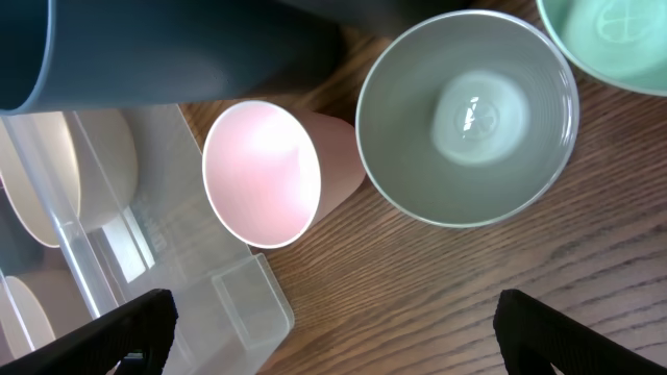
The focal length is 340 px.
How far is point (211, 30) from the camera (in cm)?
12.2
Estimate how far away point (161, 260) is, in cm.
36.6
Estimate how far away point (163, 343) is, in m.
0.09
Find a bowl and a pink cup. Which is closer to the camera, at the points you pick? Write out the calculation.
Bowl: at (469, 105), depth ≈ 19.1 cm
Pink cup: at (283, 168), depth ≈ 22.2 cm
Comparison: 19.1 < 22.2
Answer: bowl
